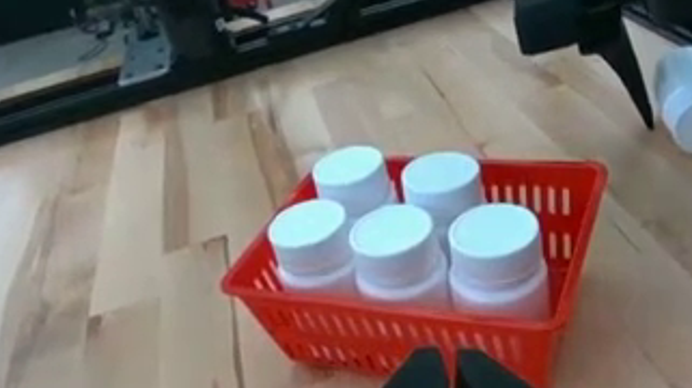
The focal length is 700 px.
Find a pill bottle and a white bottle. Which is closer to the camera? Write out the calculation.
Pill bottle: pixel (438, 177), depth ≈ 31.2 cm
White bottle: pixel (496, 231), depth ≈ 27.4 cm
Compare the depths: 27.4 < 31.2
Closer: white bottle
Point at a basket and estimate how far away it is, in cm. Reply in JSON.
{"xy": [352, 335], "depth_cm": 30.3}
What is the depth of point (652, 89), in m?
0.486
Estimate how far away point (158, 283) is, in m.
0.424
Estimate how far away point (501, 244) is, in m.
0.266
